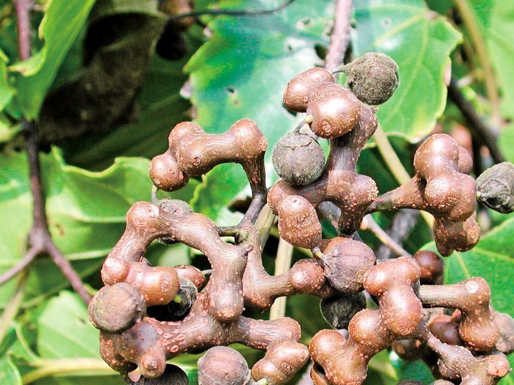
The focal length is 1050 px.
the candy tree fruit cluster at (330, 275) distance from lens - 14.8 cm
